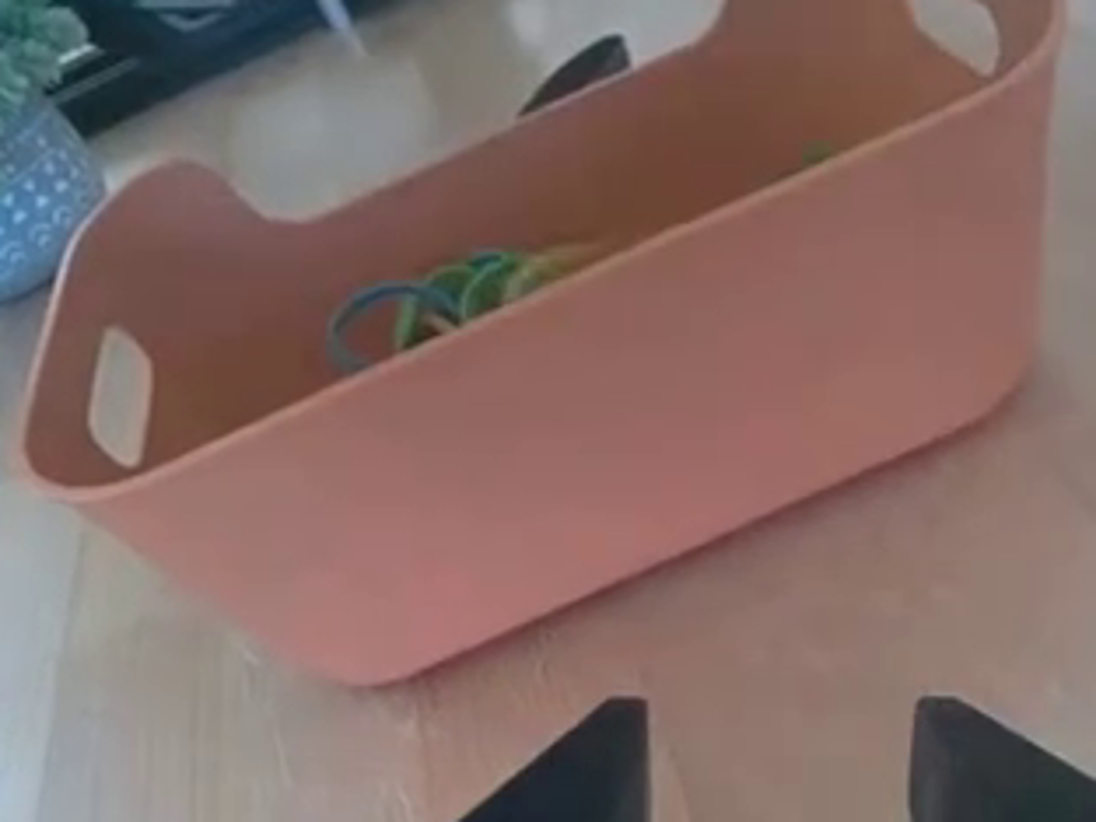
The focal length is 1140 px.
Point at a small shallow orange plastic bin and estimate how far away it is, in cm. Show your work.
Position in the image: (397, 505)
Opposite edges: (75, 504), (1048, 120)
Size in pixels = √((1048 − 75)² + (504 − 120)²) = 1046 px
Real size ≈ 17.6 cm
Distance from the camera = focal length × real size / size in pixels = 1140 × 17.6 / 1046 = 19.2 cm
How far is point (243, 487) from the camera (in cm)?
19.2
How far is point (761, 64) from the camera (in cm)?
30.3
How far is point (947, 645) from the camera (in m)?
0.212
